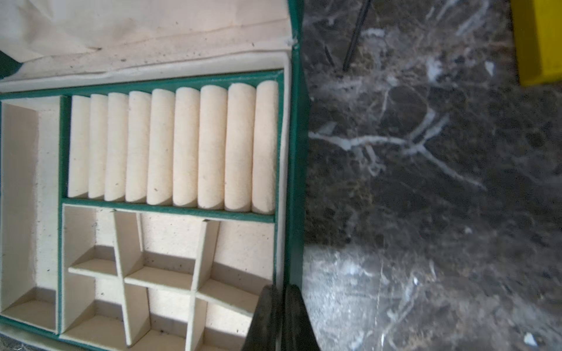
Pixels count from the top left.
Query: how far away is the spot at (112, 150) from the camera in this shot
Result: roughly 12.2 centimeters
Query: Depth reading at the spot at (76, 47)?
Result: roughly 11.6 centimeters
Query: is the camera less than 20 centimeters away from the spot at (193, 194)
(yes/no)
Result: yes
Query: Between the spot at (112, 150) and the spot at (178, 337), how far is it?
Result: roughly 12.0 centimeters
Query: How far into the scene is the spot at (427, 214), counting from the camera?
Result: roughly 13.2 centimeters
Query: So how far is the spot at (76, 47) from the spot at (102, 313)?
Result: roughly 16.4 centimeters
